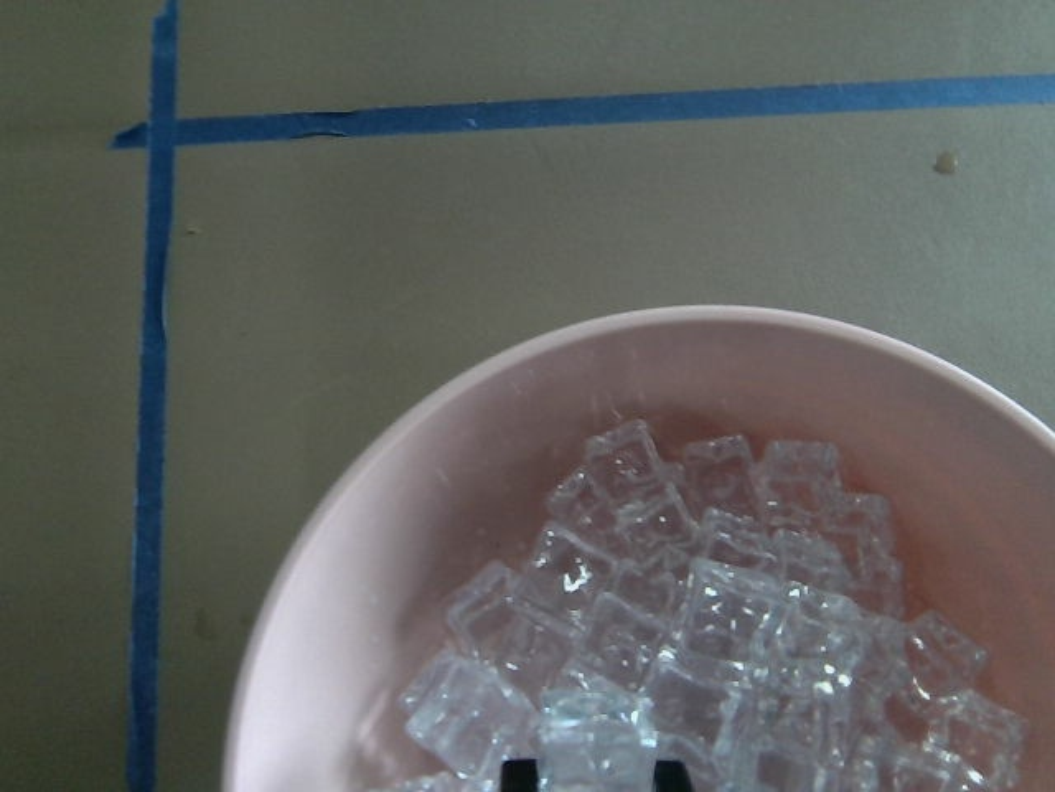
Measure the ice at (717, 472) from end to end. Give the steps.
True size ≈ 2.0 cm
Endpoints: (716, 438), (720, 509)
Apparent size = √((720 - 716)² + (509 - 438)²) = 71 px
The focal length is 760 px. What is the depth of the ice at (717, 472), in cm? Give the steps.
Distance = focal length · true size / apparent size = 760 · 2.0 / 71 = 21.4 cm
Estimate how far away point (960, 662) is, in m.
0.204
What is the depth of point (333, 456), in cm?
26.0
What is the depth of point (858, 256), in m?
0.257
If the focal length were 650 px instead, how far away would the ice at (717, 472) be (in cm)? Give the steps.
Distance = focal length · true size / apparent size = 650 · 2.0 / 71 = 18.3 cm
